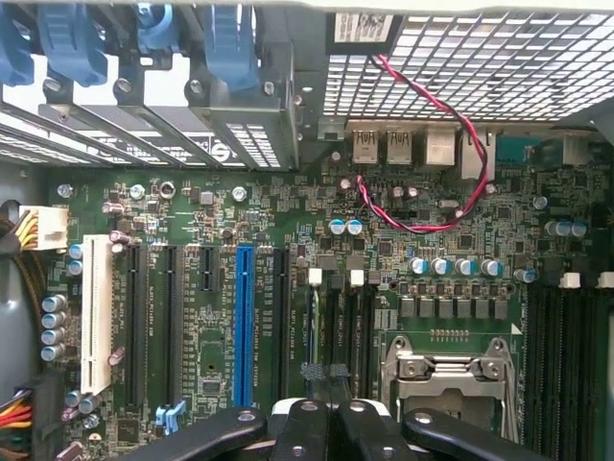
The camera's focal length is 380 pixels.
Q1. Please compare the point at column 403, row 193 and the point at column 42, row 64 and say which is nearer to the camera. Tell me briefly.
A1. the point at column 42, row 64

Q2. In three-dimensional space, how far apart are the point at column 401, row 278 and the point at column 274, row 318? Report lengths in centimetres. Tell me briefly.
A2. Straight line: 7.6 cm.

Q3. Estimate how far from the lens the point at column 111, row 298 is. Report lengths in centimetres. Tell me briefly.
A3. It's 21.5 cm away.

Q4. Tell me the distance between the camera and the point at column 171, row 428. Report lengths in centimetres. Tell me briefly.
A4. Estimated at 20.3 cm.

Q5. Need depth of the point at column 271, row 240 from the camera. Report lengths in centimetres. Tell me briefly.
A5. Somewhere near 21.7 cm.

